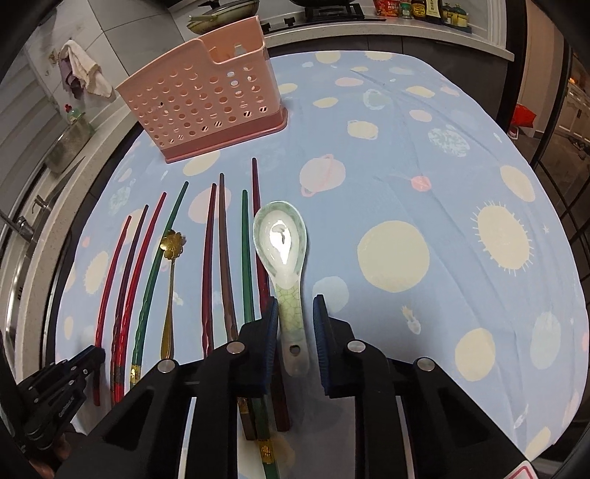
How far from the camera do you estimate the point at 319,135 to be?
0.224 metres

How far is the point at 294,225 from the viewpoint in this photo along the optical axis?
6.34 inches

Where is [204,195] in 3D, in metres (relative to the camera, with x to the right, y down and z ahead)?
(-0.094, -0.054, 0.218)

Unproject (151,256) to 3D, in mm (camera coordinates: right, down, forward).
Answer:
(-146, 9, 197)

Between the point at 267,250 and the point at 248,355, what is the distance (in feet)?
0.290

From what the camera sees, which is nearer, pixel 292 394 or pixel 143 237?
pixel 292 394

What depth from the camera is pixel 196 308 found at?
0.159 m

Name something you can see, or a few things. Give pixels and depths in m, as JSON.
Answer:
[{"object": "pink holder", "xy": [207, 100], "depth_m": 0.200}, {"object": "ceramic spoon", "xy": [284, 254], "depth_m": 0.154}]

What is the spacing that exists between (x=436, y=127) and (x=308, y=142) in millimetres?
153

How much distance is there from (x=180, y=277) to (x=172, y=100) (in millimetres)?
199

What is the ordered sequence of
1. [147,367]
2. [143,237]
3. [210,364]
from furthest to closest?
[143,237]
[147,367]
[210,364]

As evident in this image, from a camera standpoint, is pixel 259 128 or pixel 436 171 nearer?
pixel 436 171

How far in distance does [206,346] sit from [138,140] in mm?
497

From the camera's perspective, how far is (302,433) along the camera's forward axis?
0.103 metres

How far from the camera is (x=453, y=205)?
153mm

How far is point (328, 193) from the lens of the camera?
7.21 inches

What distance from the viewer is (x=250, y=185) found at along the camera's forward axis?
20.8 cm

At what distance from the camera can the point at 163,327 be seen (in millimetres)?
157
